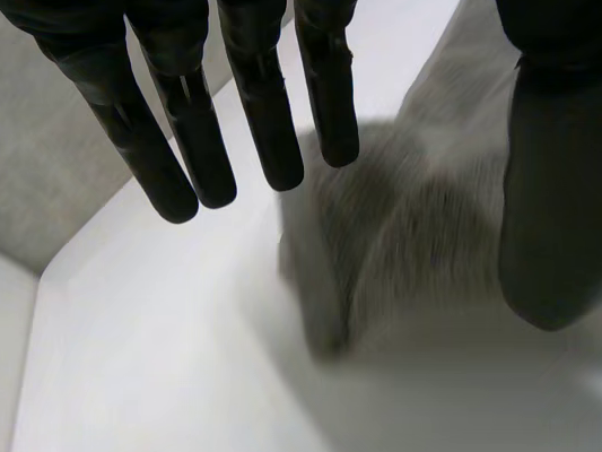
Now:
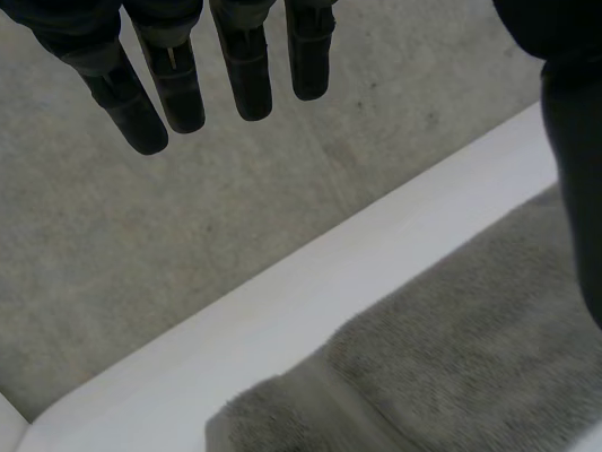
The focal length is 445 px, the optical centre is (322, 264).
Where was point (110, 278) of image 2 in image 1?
[63, 119]
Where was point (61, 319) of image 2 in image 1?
[29, 172]
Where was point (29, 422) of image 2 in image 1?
[39, 274]
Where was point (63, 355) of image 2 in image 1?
[45, 208]
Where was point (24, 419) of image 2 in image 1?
[33, 274]
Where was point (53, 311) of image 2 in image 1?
[17, 165]
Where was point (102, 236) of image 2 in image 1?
[37, 71]
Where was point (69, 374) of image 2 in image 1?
[58, 226]
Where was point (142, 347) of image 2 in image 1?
[122, 187]
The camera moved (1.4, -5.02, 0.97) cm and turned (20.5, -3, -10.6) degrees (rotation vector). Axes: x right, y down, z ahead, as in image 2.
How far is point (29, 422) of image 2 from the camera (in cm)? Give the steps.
Same point in image 1: (39, 274)
Lens distortion: small
Corrected for the turn = (39, 274) rotated by (-20.5, 3, 10.6) degrees = (45, 384)
Shift in y = 384 - 422 = -38 px
Pixels from centre = 384 - 264 = 120 px
Depth = (focal length × move down - pixels from centre × move ahead) / shift = (445 × (-5.02) - 120 × 0.97) / (-38) = (-2233.9 - 116.4) / (-38) = -2350.3 / (-38) = 61.9 cm
